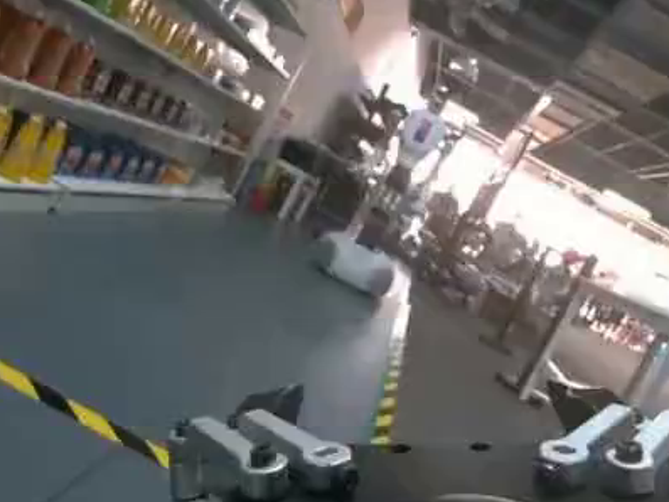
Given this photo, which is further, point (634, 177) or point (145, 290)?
point (634, 177)

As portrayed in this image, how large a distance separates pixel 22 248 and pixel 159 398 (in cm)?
78.5

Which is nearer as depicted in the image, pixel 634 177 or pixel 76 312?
pixel 76 312

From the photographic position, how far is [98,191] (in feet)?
8.134

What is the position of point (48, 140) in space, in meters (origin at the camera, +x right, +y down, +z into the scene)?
(-0.990, -0.384, 2.041)

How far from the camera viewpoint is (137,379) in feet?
4.355

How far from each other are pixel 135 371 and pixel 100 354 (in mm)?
89

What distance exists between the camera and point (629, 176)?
535.3 cm

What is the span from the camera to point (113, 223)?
8.272 feet

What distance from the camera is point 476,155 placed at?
18.569 ft

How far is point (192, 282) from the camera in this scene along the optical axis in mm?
2283

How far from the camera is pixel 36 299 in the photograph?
4.871ft

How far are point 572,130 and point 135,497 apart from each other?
5800mm

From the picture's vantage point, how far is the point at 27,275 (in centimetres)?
159.0

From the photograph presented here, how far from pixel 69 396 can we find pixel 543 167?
17.536ft

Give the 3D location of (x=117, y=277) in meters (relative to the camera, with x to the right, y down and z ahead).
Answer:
(-0.708, 0.087, 1.903)

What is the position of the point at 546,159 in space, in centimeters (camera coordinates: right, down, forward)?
(226.1, -97.6, 561.4)

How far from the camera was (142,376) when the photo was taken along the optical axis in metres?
1.354

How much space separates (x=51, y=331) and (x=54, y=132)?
3.159 feet

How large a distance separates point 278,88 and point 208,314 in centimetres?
229.7
